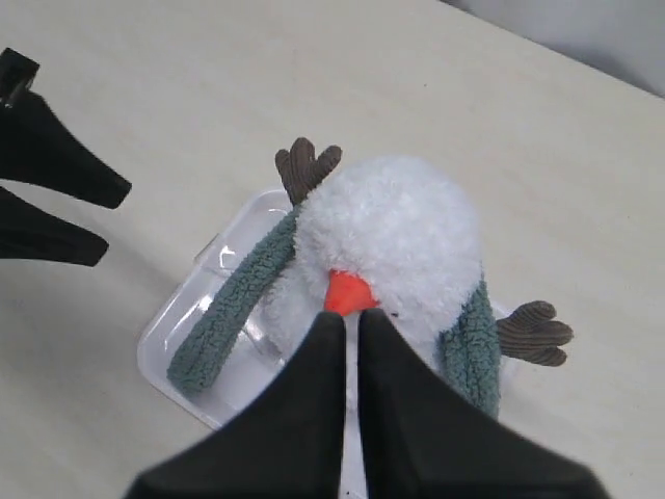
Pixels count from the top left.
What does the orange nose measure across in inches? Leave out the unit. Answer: 0.9
